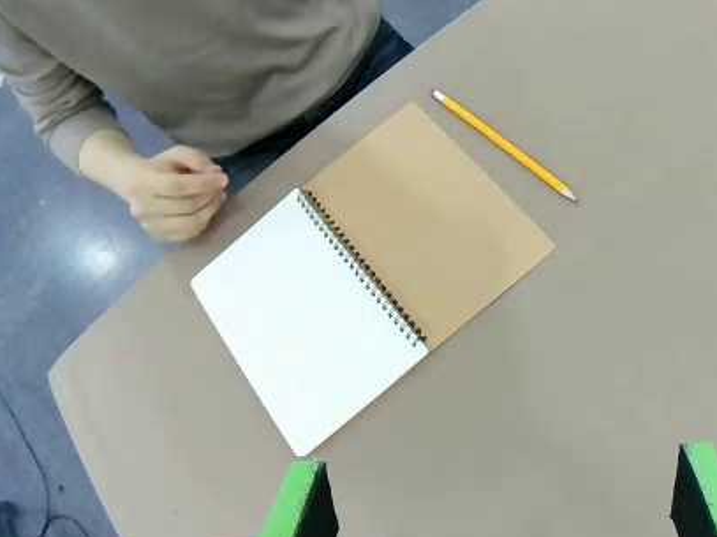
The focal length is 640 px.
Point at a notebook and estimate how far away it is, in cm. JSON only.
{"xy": [377, 259], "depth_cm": 55.9}
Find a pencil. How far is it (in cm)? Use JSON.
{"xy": [443, 101], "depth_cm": 59.6}
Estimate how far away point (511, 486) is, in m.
0.468
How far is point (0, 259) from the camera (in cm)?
180.4
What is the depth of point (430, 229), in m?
0.558
